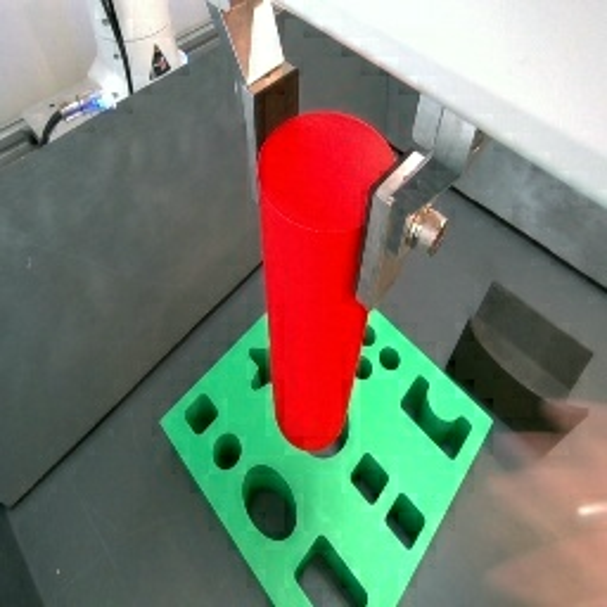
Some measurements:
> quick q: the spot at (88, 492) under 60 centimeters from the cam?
yes
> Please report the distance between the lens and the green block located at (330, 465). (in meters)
0.341 meters
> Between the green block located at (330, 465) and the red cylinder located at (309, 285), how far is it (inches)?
9.0 inches
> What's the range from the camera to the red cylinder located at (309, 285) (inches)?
5.8 inches
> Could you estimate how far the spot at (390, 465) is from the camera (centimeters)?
34.2 centimeters
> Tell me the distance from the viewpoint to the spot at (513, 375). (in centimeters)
37.9 centimeters
